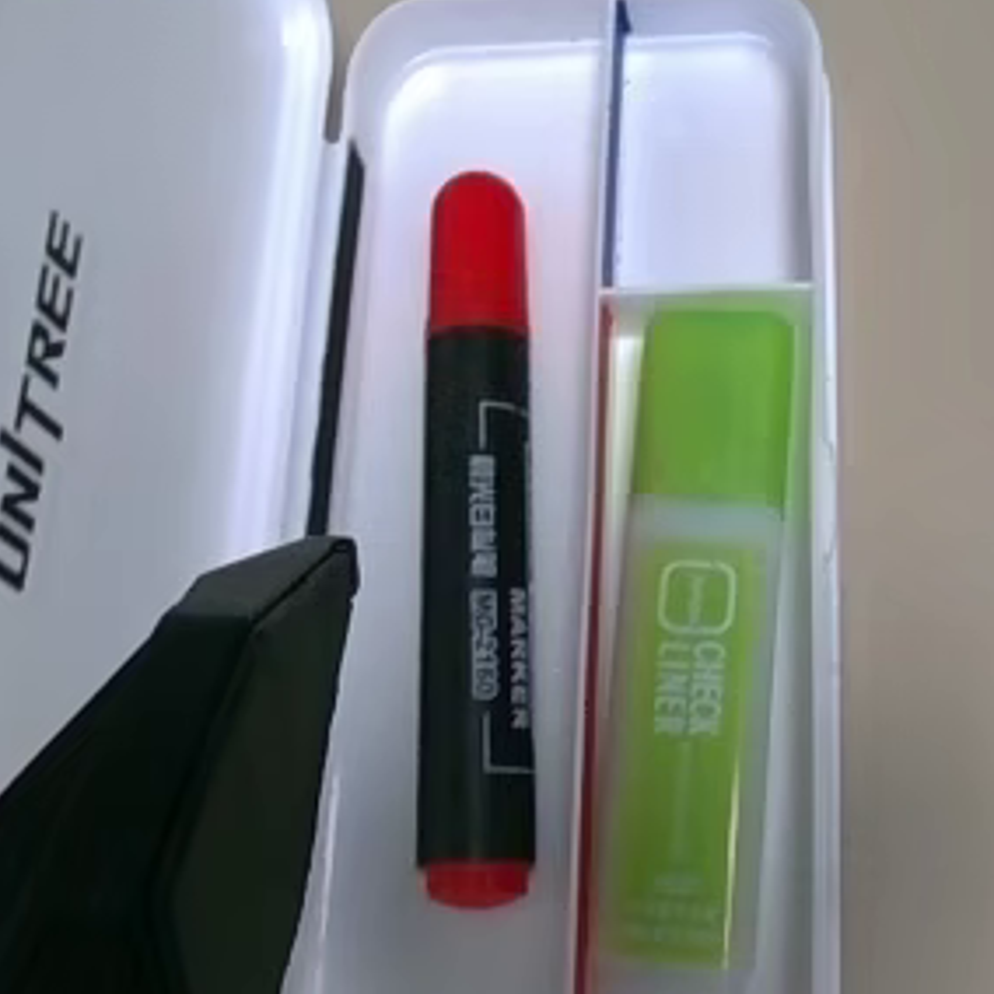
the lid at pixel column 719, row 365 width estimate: 25 mm
